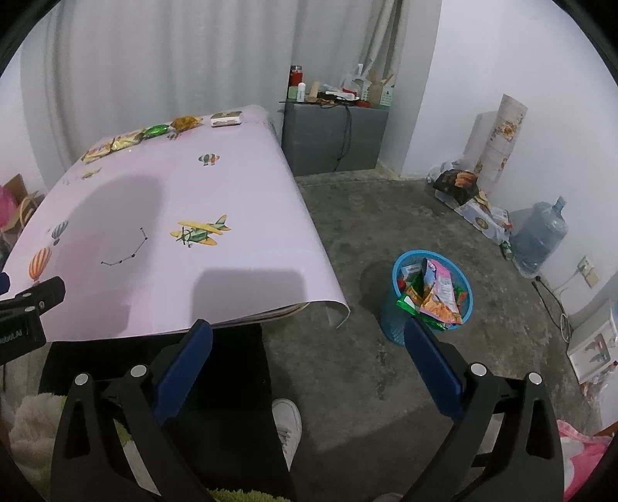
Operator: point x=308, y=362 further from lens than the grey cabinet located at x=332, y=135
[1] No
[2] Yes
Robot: [1] No
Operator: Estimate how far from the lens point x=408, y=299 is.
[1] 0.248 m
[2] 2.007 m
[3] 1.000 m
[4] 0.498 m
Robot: [4] 0.498 m
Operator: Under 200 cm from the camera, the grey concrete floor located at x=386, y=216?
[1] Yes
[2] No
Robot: [1] Yes
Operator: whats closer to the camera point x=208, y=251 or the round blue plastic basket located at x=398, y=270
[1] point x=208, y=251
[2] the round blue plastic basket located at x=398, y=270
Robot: [1] point x=208, y=251
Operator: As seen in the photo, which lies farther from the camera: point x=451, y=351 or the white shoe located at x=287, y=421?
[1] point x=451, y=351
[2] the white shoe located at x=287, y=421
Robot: [2] the white shoe located at x=287, y=421
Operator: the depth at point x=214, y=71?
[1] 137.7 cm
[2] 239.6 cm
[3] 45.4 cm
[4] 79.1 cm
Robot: [4] 79.1 cm
